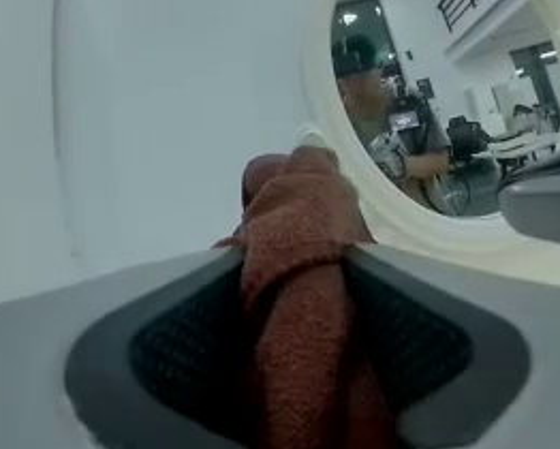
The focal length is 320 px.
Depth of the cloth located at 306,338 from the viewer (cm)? 9.7
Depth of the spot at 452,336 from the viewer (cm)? 7.0
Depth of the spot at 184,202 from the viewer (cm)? 60.4
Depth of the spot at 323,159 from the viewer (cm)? 13.3
